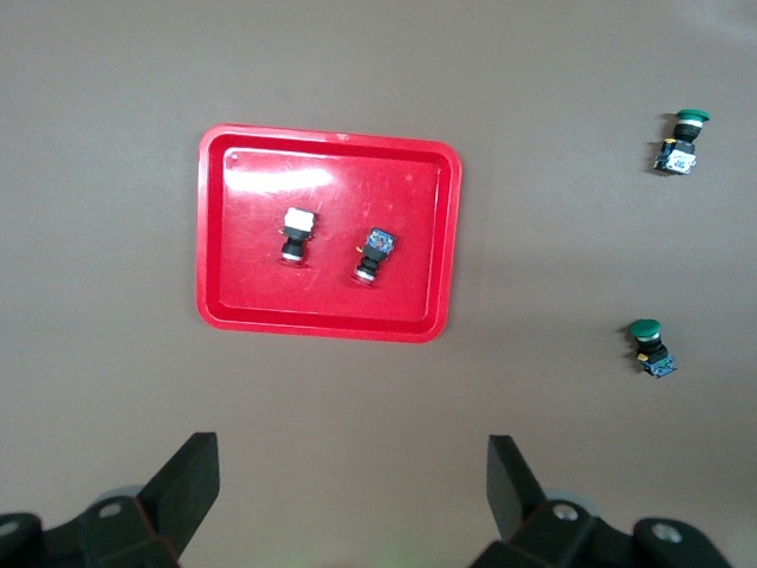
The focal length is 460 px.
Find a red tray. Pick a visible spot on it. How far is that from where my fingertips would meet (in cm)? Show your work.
Where the fingertips would meet: pixel (353, 462), depth ~ 16.4 cm
Red tray: pixel (361, 182), depth ~ 61.2 cm
Forward = object depth - fingertip depth = 61.2 - 16.4 = 44.8 cm
Right of the fingertips ~ -1.8 cm
Down from the fingertips ~ -20.4 cm
Straight-line distance = sqrt(forward**2 + right**2 + down**2) = sqrt(44.8**2 + (-1.8)**2 + (-20.4)**2) = 49.3 cm
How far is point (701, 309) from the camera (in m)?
0.66
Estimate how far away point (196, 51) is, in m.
0.58
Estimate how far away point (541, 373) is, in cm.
66.9
